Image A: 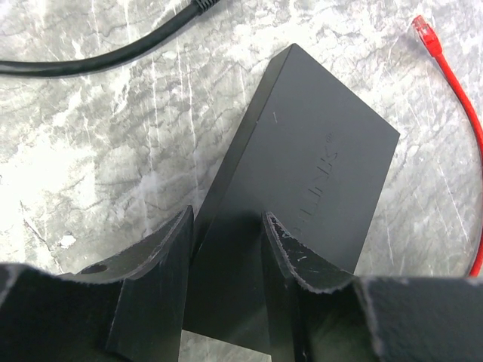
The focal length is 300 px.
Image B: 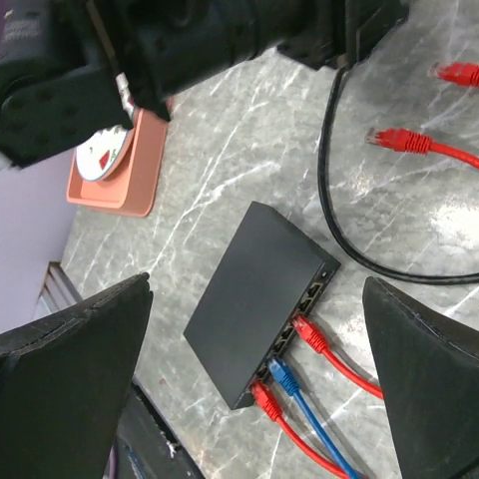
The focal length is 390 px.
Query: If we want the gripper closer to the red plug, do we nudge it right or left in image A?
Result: right
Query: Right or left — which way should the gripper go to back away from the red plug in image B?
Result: left
